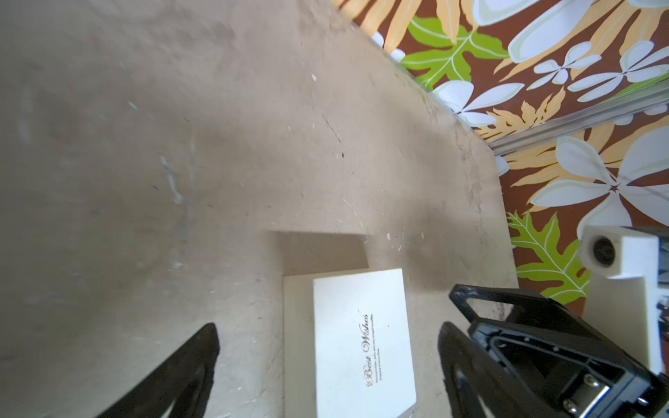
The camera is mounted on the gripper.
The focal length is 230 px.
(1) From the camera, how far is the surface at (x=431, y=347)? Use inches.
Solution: Somewhere near 10 in.
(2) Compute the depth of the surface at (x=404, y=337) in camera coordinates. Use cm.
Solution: The surface at (x=404, y=337) sits about 18 cm away.
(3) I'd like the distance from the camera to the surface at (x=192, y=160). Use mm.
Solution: It's roughly 138 mm from the lens.
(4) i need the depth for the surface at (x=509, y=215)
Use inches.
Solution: I'd estimate 25 in.
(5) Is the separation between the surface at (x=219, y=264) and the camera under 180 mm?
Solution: yes
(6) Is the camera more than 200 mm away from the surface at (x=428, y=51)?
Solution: yes
